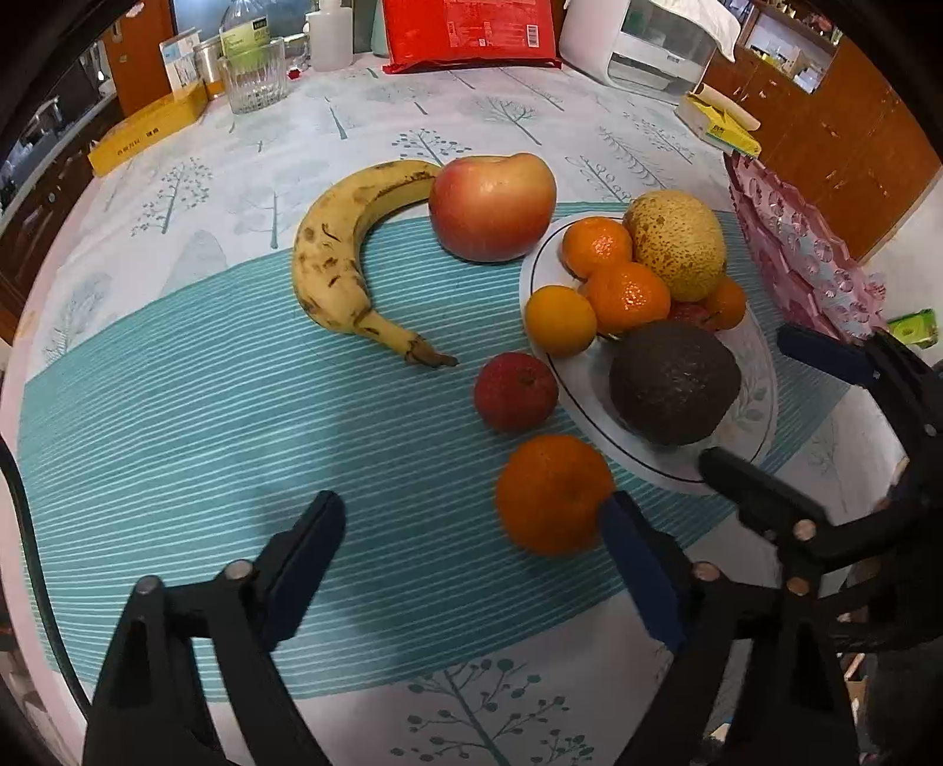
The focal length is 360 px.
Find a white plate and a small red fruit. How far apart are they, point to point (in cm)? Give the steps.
White plate: pixel (744, 432), depth ~ 17.5 cm
Small red fruit: pixel (515, 389), depth ~ 13.6 cm
Gap in the image plane ~ 15.4 cm
Depth gap = 17.5 - 13.6 = 3.9 cm
Distance = sqrt(gap in the image plane**2 + depth gap**2) = sqrt(15.4**2 + 3.9**2) = 15.9 cm
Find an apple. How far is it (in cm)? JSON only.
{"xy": [489, 205], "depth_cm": 14.8}
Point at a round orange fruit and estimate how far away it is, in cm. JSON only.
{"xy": [551, 488], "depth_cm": 11.4}
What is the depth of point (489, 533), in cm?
14.1
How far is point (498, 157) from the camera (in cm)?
15.1
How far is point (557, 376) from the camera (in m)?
0.171
